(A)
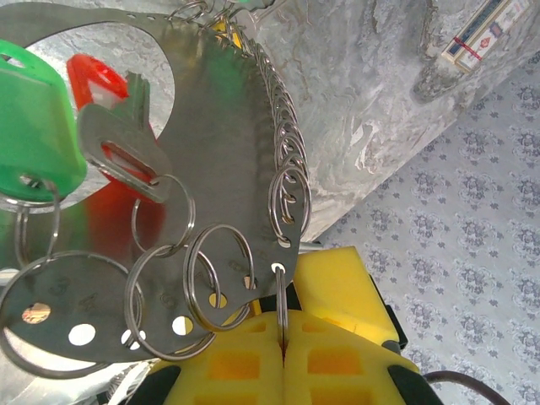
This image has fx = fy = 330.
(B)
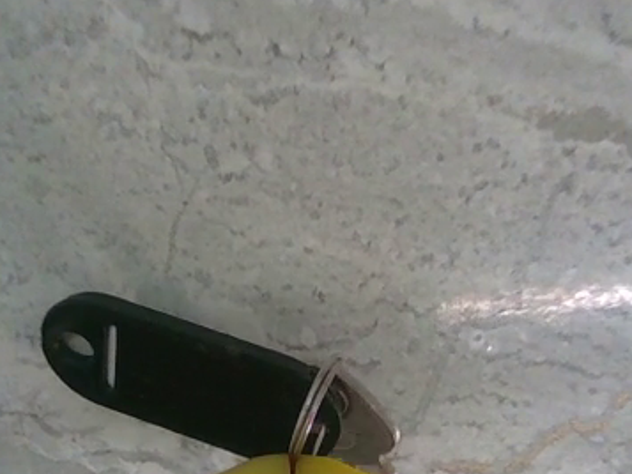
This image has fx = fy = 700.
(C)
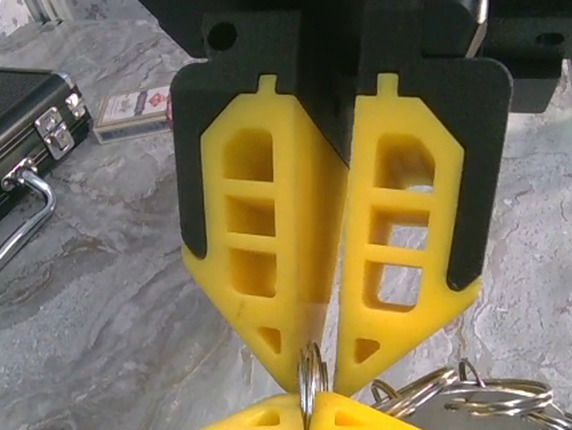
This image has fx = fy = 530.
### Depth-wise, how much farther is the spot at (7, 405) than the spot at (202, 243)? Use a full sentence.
In this image, the spot at (7, 405) is behind the spot at (202, 243) by roughly 19.4 centimetres.

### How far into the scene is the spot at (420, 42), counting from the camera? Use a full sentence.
Looking through the camera, the spot at (420, 42) is about 8.9 centimetres away.

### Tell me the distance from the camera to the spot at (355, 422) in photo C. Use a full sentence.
From where the picture was taken, the spot at (355, 422) in photo C is about 7.8 centimetres away.

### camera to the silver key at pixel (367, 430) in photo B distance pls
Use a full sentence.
The silver key at pixel (367, 430) in photo B appears at a camera distance of 11.5 centimetres.

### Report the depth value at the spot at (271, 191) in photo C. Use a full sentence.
Along the camera's viewing axis, the spot at (271, 191) in photo C is 10.1 centimetres out.

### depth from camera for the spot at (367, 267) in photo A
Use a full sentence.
The picture puts the spot at (367, 267) in photo A at a depth of 67.4 centimetres.

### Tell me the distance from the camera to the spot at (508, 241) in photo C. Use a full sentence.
From the look of it, the spot at (508, 241) in photo C is 33.0 centimetres from the camera.

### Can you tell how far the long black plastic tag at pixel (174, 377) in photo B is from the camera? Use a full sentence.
The long black plastic tag at pixel (174, 377) in photo B lies at roughly 10.7 centimetres from the camera.

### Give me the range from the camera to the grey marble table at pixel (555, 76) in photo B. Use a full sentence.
The camera sees the grey marble table at pixel (555, 76) in photo B at a depth of 10.3 centimetres.

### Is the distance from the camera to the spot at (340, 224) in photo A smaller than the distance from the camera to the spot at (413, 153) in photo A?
Nope

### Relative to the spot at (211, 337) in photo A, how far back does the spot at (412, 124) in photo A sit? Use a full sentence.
The depth gap between the spot at (211, 337) in photo A and the farther spot at (412, 124) in photo A is 39.9 centimetres.

